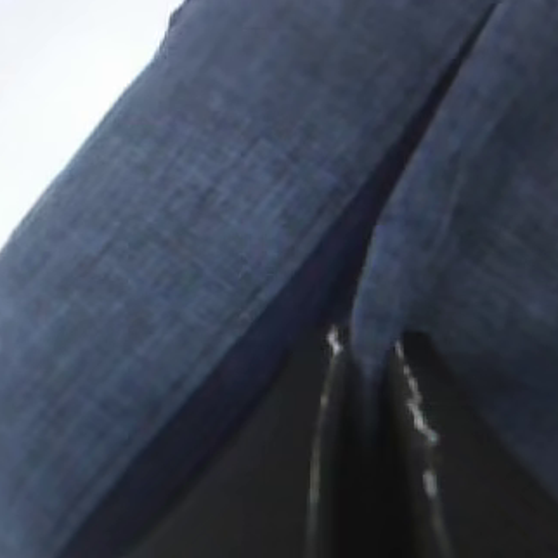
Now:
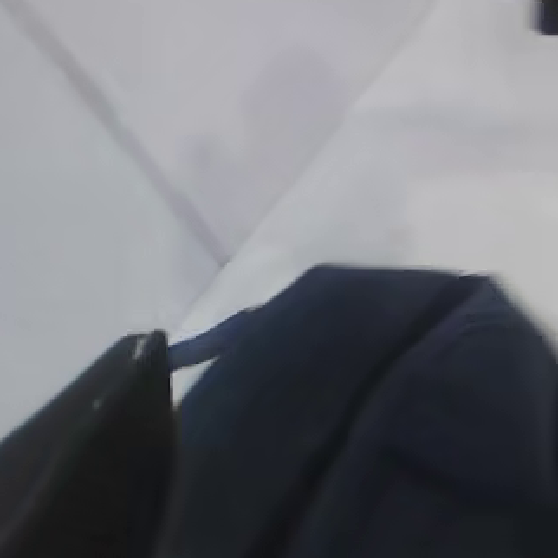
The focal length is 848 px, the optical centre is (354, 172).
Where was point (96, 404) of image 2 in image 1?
on the gripper
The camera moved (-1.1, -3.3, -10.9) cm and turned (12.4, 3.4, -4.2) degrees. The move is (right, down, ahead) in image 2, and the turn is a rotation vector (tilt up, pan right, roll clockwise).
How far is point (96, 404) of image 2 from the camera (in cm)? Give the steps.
In image 1: it moves with the camera, so can't triangulate
Depth by eye ≈ 9.5 cm
